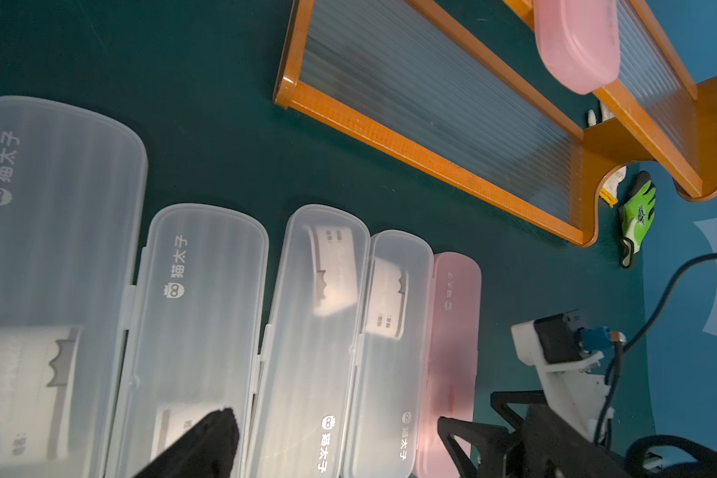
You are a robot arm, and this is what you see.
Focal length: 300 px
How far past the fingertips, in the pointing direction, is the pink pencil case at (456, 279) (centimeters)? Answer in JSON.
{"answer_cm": 20.8}
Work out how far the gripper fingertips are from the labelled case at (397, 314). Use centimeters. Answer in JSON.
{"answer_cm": 18.5}
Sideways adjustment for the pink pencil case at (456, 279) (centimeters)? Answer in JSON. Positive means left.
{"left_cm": -8.0}
